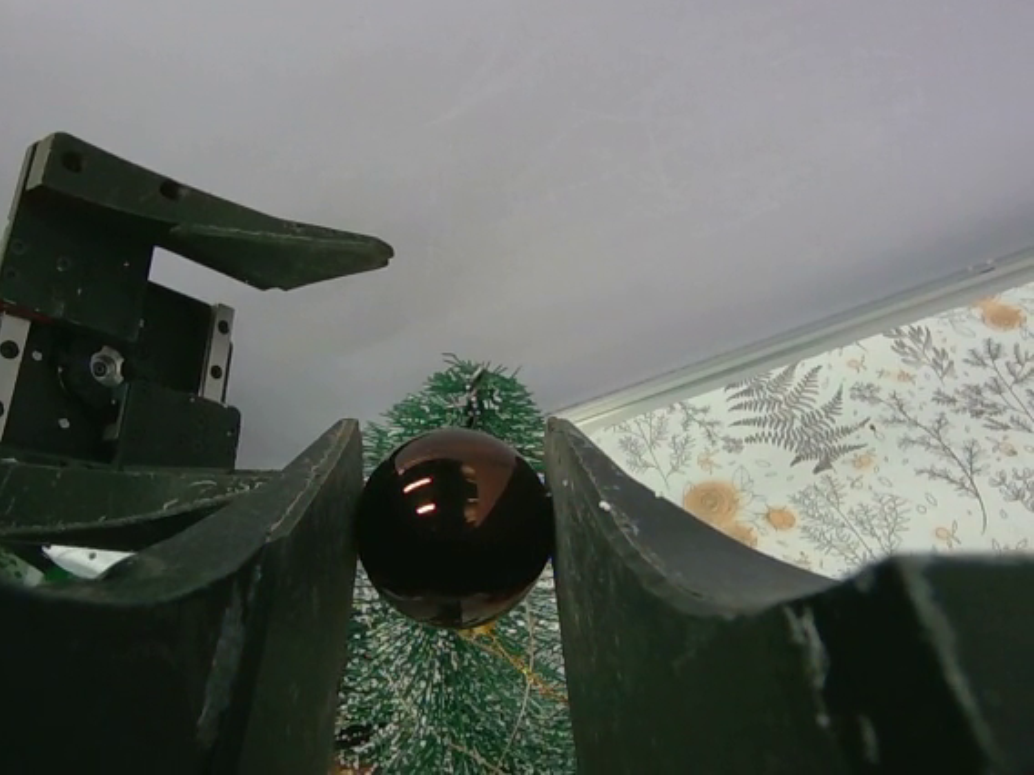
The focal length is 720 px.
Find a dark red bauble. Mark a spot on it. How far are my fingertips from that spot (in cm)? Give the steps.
Where the fingertips would meet: at (450, 439), depth ≈ 14.9 cm
Dark red bauble: at (454, 521), depth ≈ 11.9 cm
Forward = object depth − fingertip depth = 11.9 − 14.9 = -3.0 cm
Right of the fingertips ≈ 0.1 cm
Down from the fingertips ≈ 1.0 cm
Distance = √(forward² + right² + down²) = √((-3.0)² + 0.1² + 1.0²) = 3.2 cm
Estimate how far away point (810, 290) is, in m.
0.713
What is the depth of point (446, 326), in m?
0.721
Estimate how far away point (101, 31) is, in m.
0.531
